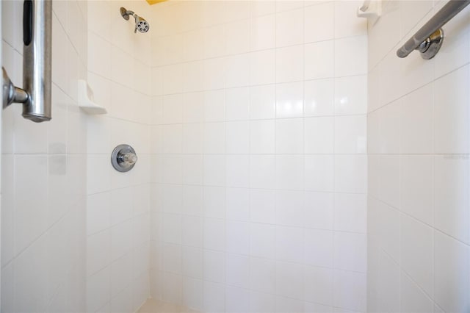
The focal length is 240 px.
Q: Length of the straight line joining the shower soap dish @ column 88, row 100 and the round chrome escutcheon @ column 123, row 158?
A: 307 millimeters.
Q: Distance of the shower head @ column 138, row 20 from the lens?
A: 1066 millimeters.
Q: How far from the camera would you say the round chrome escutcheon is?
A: 1075 millimeters.
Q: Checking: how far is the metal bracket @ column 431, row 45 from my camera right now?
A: 576 millimeters.
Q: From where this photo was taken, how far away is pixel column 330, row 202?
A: 1001 millimeters.
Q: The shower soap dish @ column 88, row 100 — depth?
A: 850 millimeters.
